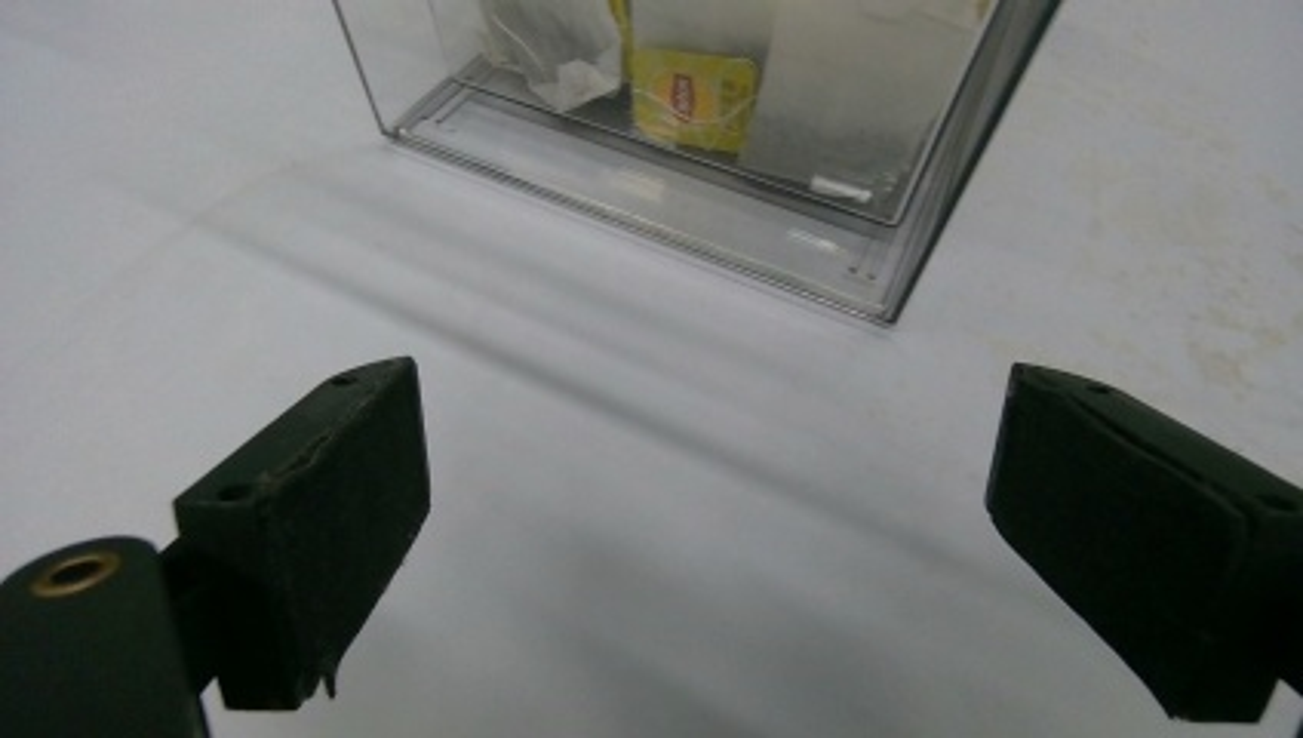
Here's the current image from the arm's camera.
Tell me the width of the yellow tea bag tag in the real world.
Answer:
I'd say 31 millimeters.
